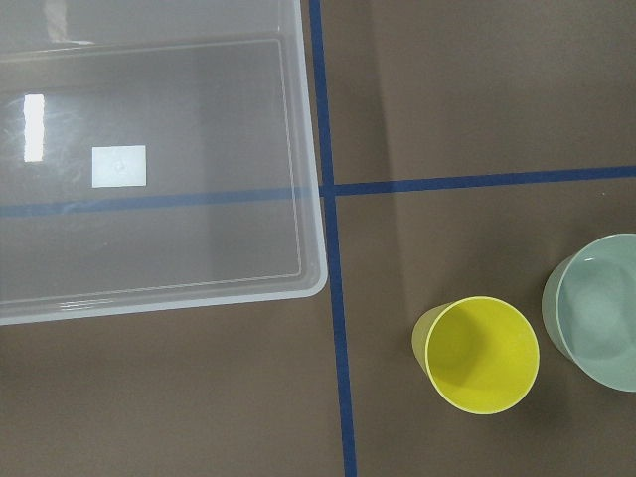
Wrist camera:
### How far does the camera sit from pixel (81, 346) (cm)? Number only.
37.6

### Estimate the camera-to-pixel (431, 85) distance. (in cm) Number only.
40.8

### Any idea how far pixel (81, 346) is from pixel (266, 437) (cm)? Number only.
16.8

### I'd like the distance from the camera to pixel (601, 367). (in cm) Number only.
38.4

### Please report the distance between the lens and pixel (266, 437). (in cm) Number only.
37.4

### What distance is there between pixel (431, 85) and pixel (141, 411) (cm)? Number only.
36.8

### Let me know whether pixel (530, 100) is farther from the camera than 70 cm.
nope

